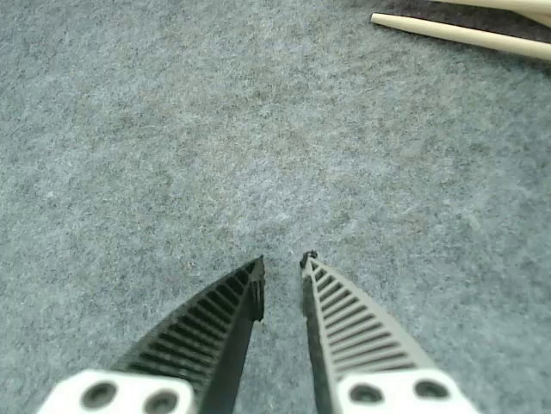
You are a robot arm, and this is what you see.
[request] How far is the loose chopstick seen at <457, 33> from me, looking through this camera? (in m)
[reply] 0.16 m.
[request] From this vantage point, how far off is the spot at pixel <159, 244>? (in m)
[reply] It's 0.19 m away.
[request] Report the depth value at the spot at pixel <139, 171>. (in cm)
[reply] The camera is 20 cm from the spot at pixel <139, 171>.
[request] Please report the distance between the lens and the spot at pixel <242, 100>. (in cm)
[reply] Around 20 cm.
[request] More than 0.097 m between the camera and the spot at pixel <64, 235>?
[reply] Yes.
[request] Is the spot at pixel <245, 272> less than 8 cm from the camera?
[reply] No.
